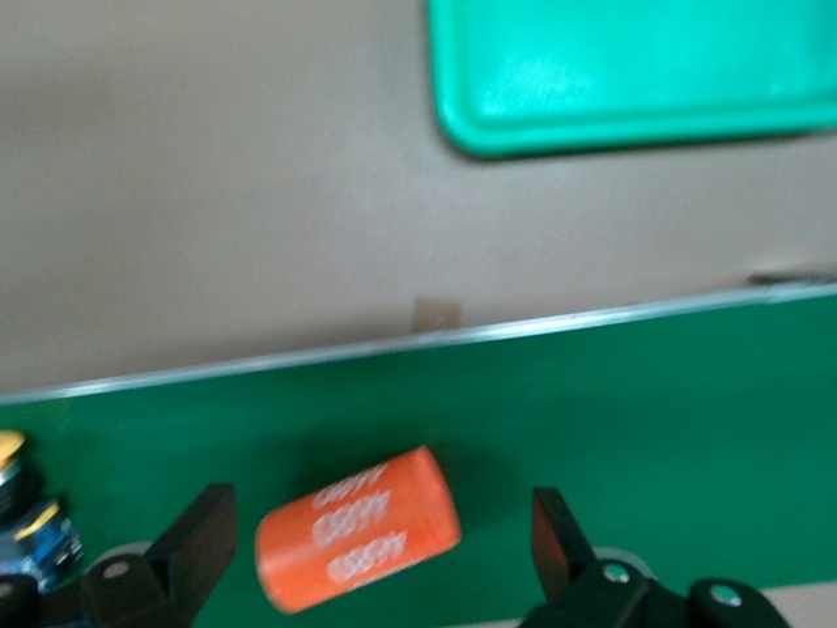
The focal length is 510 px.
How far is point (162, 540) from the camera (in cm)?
11.7
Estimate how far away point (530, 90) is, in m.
0.288
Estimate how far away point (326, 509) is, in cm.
21.1
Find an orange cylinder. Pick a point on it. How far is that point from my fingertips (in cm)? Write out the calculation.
Where the fingertips would meet: at (388, 500), depth ≈ 16.4 cm
Orange cylinder: at (356, 527), depth ≈ 20.4 cm
Forward = object depth - fingertip depth = 20.4 - 16.4 = 4.0 cm
Right of the fingertips ≈ -1.6 cm
Down from the fingertips ≈ 2.6 cm
Distance = √(forward² + right² + down²) = √(4.0² + (-1.6)² + 2.6²) = 5.0 cm
